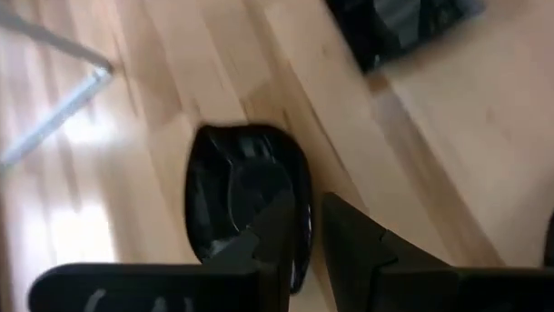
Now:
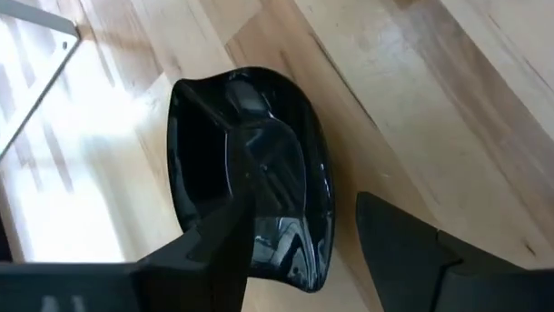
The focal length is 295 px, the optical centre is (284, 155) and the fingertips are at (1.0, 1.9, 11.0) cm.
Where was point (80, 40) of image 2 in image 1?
[111, 76]
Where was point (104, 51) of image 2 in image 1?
[133, 88]
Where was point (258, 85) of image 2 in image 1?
[265, 139]
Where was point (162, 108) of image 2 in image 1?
[178, 141]
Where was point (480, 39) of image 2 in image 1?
[422, 124]
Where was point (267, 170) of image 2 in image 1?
[263, 200]
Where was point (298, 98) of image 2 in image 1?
[295, 151]
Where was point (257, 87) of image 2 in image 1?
[265, 140]
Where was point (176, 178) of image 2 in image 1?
[195, 198]
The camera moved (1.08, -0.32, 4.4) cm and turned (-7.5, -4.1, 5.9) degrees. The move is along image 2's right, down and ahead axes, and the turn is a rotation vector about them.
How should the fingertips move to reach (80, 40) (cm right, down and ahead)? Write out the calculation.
Match in image 1: (111, 76)
Lens distortion: small
With the camera's turn undone = (111, 76) rotated by (7.5, 4.1, -5.9) degrees = (123, 55)
Parallax in x = 123 - 80 = 43 px
Pixels from centre = 123 - 284 = -161 px
Depth = (focal length · move right - pixels from centre · move ahead) / parallax = (295 · 1.08 - (-161) · 4.4) / 43 = (318.6 - (-708.4)) / 43 = 1027 / 43 = 23.9 cm
Right of the camera ≈ -16.7 cm
Down from the camera ≈ -9.5 cm
Offset = (right, down, depth) - fingertips = (-16.7, -9.5, 23.9) - (1.0, 1.9, 11.0) = (-17.7, -11.4, 12.9) cm
Between the fingers? no
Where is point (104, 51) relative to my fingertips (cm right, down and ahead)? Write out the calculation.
Match in image 1: (133, 88)
Lens distortion: small
With the camera's turn undone = (133, 88) rotated by (7.5, 4.1, -5.9) degrees = (146, 64)
Parallax in x = 146 - 104 = 42 px
Pixels from centre = 146 - 284 = -138 px
Depth = (focal length · move right - pixels from centre · move ahead) / parallax = (295 · 1.08 - (-138) · 4.4) / 42 = (318.6 - (-607.2)) / 42 = 925.8 / 42 = 22.0 cm
Right of the camera ≈ -13.6 cm
Down from the camera ≈ -7.8 cm
Offset = (right, down, depth) - fingertips = (-13.6, -7.8, 22.0) - (1.0, 1.9, 11.0) = (-14.6, -9.7, 11.0) cm
Between the fingers? no
